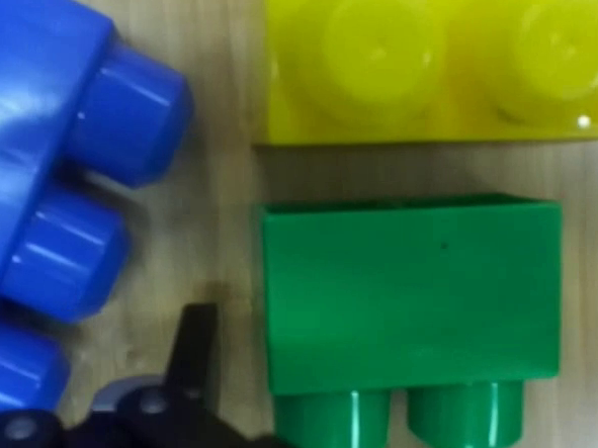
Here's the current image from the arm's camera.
Q: To swap the blue brick at pixel (1, 88) and the green lego at pixel (411, 282), which way should someone at the camera slide the green lego at pixel (411, 282), right or left?
A: left
Q: In image pixel coordinates, with x growing rightward, does the green lego at pixel (411, 282) have a smaller x value than the blue brick at pixel (1, 88)?
A: no
